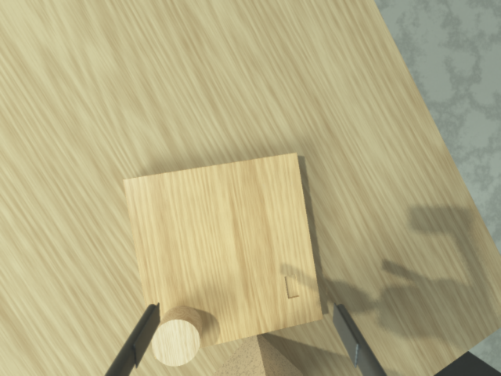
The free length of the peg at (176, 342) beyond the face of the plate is 0.027 meters.
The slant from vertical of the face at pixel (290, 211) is 90°.
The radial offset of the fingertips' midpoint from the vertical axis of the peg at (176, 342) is 0.100 meters.
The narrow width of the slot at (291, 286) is 0.013 meters.
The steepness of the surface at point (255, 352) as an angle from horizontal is 89°.
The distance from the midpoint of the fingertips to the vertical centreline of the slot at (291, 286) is 0.078 meters.
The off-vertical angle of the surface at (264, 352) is 0°.
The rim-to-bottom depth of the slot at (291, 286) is 0.003 meters.
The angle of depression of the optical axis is 83°.
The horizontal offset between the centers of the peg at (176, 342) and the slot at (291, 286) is 0.125 meters.
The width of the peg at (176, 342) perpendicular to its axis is 0.044 meters.
